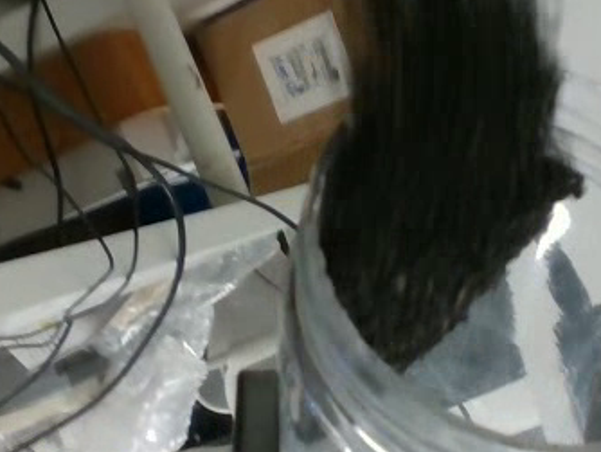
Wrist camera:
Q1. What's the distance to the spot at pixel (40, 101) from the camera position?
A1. About 121.0 centimetres.

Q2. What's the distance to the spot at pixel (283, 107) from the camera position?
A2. About 130.3 centimetres.

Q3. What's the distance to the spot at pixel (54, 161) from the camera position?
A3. About 121.0 centimetres.

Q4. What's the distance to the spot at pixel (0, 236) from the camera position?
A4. About 125.0 centimetres.

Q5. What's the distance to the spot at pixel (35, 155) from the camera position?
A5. About 122.3 centimetres.

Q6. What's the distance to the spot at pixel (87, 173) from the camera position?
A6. About 121.0 centimetres.

